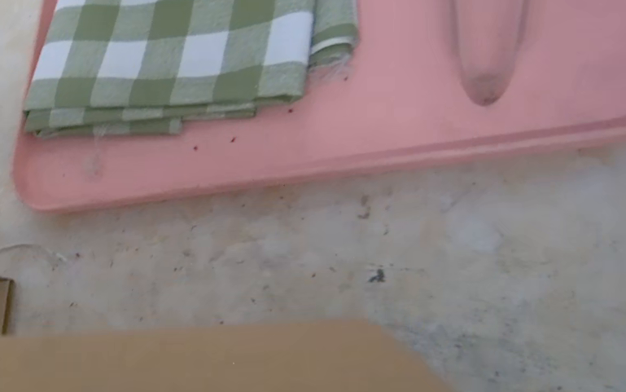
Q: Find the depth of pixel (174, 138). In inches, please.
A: 10.9
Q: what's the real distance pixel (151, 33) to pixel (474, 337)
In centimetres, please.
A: 20.1
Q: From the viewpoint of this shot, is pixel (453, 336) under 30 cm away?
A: Yep.
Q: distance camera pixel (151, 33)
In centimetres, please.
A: 28.9
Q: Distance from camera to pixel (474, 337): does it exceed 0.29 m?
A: Nope.
